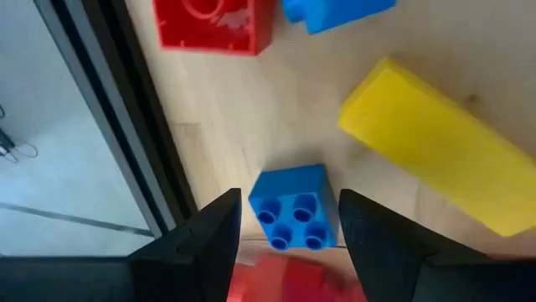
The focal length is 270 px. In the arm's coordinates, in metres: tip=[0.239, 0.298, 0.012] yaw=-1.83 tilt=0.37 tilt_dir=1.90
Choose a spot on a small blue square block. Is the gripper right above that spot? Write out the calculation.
Small blue square block: pixel (295, 208)
Going straight down, the gripper lands at: (295, 201)
Offset right in the picture: about 0.002 m
Offset up in the picture: about 0.001 m
Picture right, in the arm's axes = (cos(yaw), sin(yaw)) = (cos(-1.83), sin(-1.83)) = (-0.256, -0.967)
Picture up, in the arm's axes = (-sin(yaw), cos(yaw)) = (0.967, -0.256)
Move = offset right * picture right + offset up * picture up = 0.002 * (-0.256, -0.967) + 0.001 * (0.967, -0.256) = (0.000, -0.002) m
Goal = tip + move = (0.239, 0.298) + (0.000, -0.002) = (0.239, 0.296) m
Distance to move = sqrt(0.000^2 + (-0.002)^2) = 0.002 m
Lined up (within 0.02 m)? 0.002 < 0.02, so yes
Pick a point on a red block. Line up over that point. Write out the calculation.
Red block: pixel (213, 24)
Going straight down, the gripper lands at: (295, 201)
Offset right in the picture: about -0.027 m
Offset up in the picture: about 0.064 m
Picture right, in the arm's axes = (cos(yaw), sin(yaw)) = (cos(-1.83), sin(-1.83)) = (-0.256, -0.967)
Picture up, in the arm's axes = (-sin(yaw), cos(yaw)) = (0.967, -0.256)
Move = offset right * picture right + offset up * picture up = -0.027 * (-0.256, -0.967) + 0.064 * (0.967, -0.256) = (0.069, 0.010) m
Goal = tip + move = (0.239, 0.298) + (0.069, 0.010) = (0.308, 0.308) m
Distance to move = sqrt(0.069^2 + 0.010^2) = 0.070 m
Lined up before the move (within 0.02 m)? 0.070 >= 0.02, so no
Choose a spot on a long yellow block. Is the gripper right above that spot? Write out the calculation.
Long yellow block: pixel (444, 153)
Going straight down, the gripper lands at: (295, 201)
Offset right in the picture: about 0.046 m
Offset up in the picture: about 0.030 m
Picture right, in the arm's axes = (cos(yaw), sin(yaw)) = (cos(-1.83), sin(-1.83)) = (-0.256, -0.967)
Picture up, in the arm's axes = (-sin(yaw), cos(yaw)) = (0.967, -0.256)
Move = offset right * picture right + offset up * picture up = 0.046 * (-0.256, -0.967) + 0.030 * (0.967, -0.256) = (0.017, -0.052) m
Goal = tip + move = (0.239, 0.298) + (0.017, -0.052) = (0.256, 0.246) m
Distance to move = sqrt(0.017^2 + (-0.052)^2) = 0.055 m
Lined up (within 0.02 m)? 0.055 >= 0.02, so no
